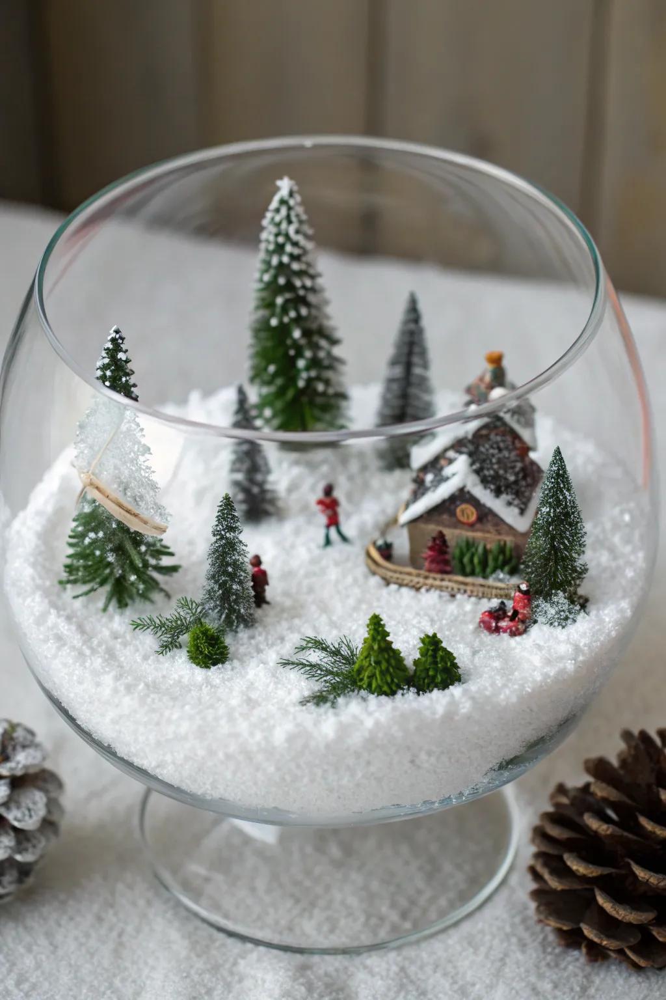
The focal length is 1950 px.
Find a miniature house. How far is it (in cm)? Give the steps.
Position in the image: (475, 480)
Edges: (414, 566), (530, 404)
Size in pixels = sqrt((530 - 414)^2 + (566 - 404)^2) = 199 px
True size ≈ 6.3 cm
Depth = focal length * true size / size in pixels = 1950 * 6.3 / 199 = 61.7 cm
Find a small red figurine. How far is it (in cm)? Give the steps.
Position in the image: (330, 514)
Edges: (326, 483), (330, 544)
Size in pixels = sqrt((330 - 326)^2 + (544 - 483)^2) = 61 px
True size ≈ 2.0 cm
Depth = focal length * true size / size in pixels = 1950 * 2.0 / 61 = 63.9 cm
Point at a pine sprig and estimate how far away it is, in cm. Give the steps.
Position in the image: (326, 667)
Edges: (302, 639), (348, 693)
Size in pixels = sqrt((348 - 302)^2 + (693 - 639)^2) = 71 px
True size ≈ 2.1 cm
Depth = focal length * true size / size in pixels = 1950 * 2.1 / 71 = 57.7 cm
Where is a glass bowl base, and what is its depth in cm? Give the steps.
Position in the image: (332, 873)
Edges: (155, 873), (505, 873)
Size in pixels = 505 - 155 = 350 px
True size ≈ 11.7 cm
Depth = focal length * true size / size in pixels = 1950 * 11.7 / 350 = 65.2 cm
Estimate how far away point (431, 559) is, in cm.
61.5
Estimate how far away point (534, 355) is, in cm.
79.8
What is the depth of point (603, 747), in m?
0.694
